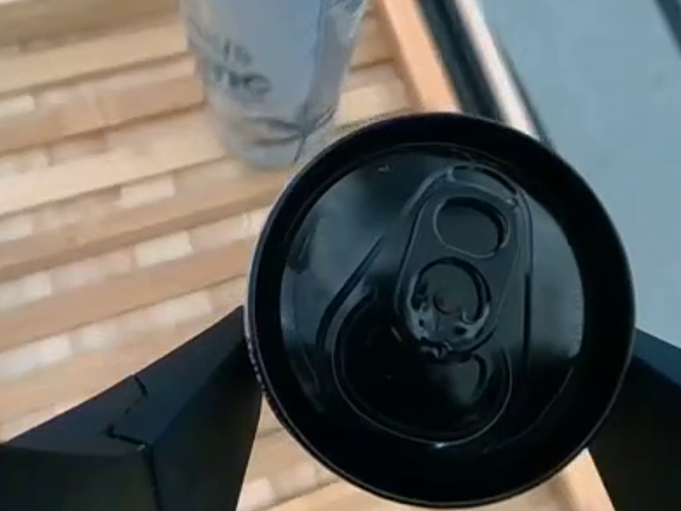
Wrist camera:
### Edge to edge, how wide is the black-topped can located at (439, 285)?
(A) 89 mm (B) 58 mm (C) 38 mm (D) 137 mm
B

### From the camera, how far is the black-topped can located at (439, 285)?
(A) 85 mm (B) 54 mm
A

